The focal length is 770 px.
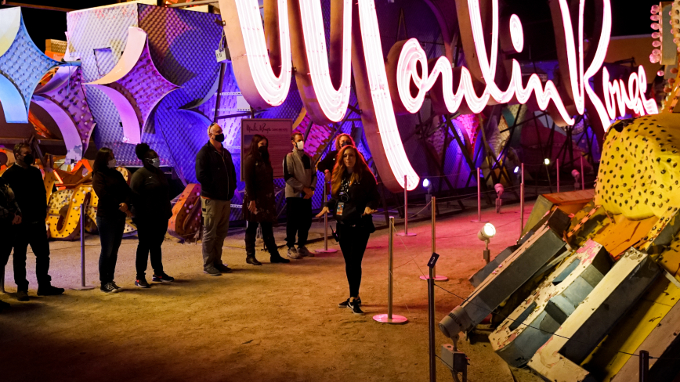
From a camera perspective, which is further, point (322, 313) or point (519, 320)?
point (322, 313)

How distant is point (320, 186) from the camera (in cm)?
1763

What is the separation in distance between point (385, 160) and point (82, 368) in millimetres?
8880

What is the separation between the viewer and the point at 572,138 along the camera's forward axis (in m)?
25.8

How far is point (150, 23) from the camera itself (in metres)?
15.4

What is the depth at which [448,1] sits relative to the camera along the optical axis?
20555 mm

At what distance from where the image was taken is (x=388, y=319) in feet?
26.4

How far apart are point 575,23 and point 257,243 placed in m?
10.8

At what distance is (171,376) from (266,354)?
3.17 feet

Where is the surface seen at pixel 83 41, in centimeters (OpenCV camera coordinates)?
(-576, -333, 1641)

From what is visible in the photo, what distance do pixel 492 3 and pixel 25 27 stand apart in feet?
33.8

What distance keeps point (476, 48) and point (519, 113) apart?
7.94 metres

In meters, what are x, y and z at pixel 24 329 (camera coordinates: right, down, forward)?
(-3.18, 1.40, 7.54)

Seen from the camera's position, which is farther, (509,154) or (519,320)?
(509,154)

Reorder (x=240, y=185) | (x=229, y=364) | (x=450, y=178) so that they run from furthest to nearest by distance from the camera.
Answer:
(x=450, y=178), (x=240, y=185), (x=229, y=364)

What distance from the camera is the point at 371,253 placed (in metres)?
12.8

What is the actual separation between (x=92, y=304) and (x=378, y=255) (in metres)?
5.10

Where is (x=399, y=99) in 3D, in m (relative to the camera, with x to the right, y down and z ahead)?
(1.08, -1.73, 14.37)

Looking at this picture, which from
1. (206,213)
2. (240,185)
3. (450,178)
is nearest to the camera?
(206,213)

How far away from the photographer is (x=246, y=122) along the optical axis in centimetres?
1287

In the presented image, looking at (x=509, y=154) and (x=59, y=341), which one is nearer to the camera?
(x=59, y=341)

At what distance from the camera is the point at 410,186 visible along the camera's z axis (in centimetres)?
1289

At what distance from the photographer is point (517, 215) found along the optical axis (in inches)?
696
